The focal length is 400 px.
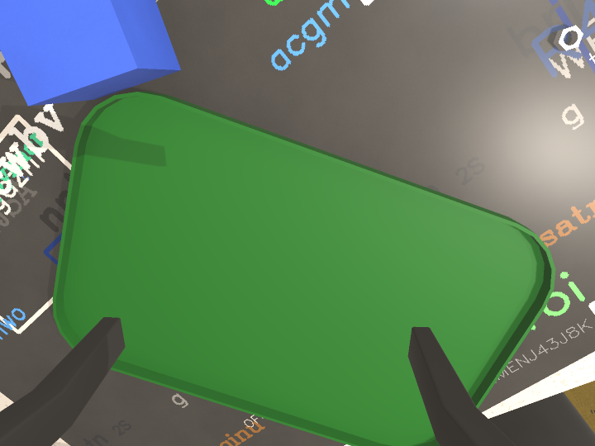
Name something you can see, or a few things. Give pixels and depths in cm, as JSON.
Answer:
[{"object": "nut", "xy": [574, 40], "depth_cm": 19.1}, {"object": "tray", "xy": [284, 272], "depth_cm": 24.4}, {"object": "block", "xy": [83, 47], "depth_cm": 16.0}]

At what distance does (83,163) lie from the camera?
22.9 cm

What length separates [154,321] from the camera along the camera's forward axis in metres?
0.263

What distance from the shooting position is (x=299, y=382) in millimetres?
272

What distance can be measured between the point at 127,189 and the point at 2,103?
0.081 metres

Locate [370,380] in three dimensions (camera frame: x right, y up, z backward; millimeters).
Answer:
(49, -105, -267)

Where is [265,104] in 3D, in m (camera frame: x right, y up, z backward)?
(-0.017, 0.063, -0.214)

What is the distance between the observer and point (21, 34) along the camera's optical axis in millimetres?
160

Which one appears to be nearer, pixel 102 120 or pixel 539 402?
pixel 102 120

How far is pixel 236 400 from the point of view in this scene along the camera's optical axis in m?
0.278

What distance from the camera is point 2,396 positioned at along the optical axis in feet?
0.980

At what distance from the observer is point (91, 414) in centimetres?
29.8

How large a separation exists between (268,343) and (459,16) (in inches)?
8.45

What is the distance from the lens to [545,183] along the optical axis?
218 millimetres

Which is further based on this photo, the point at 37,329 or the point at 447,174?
the point at 37,329

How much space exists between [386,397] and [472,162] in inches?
6.48

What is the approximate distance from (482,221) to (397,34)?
0.111m

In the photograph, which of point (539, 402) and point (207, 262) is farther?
point (539, 402)
